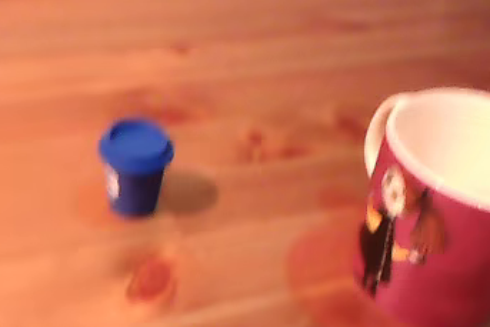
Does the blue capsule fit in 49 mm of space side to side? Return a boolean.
True
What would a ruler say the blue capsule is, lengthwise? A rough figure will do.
close to 50 mm
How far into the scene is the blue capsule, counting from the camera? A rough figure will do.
Estimated at 302 mm.
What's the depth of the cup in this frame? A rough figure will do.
Maybe 239 mm.
